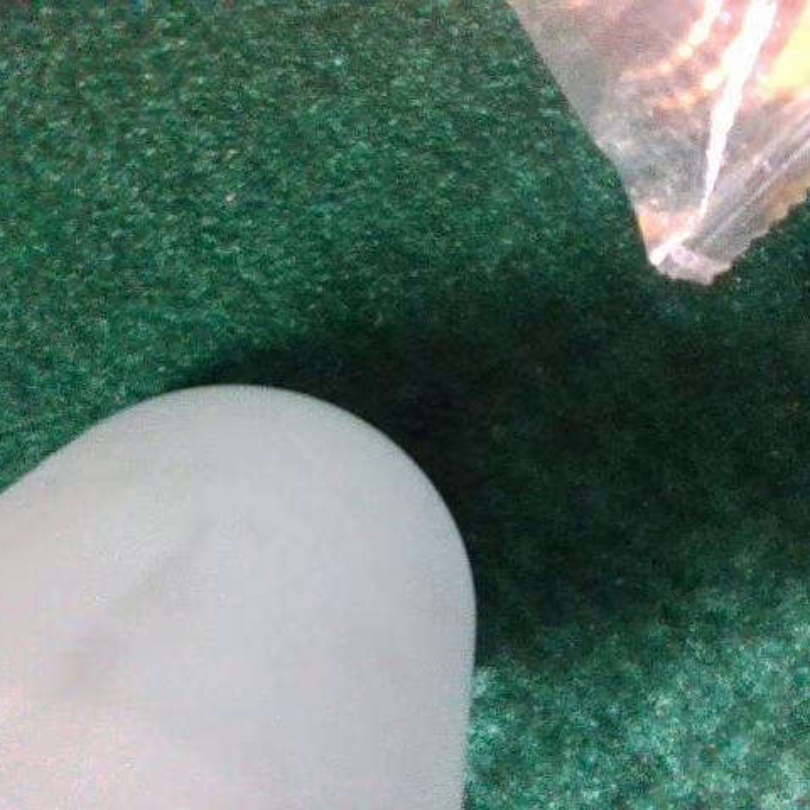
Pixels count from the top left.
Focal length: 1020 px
Query: On which side, left or right, of the fingers is the tumbler at (193,616)?
Result: Left
Query: How much should the hand move up or down, in its own frame, to line up with the tumbler at (193,616)? No need to be exact. Say it as you would aloud.
Result: Up twenty-four millimetres
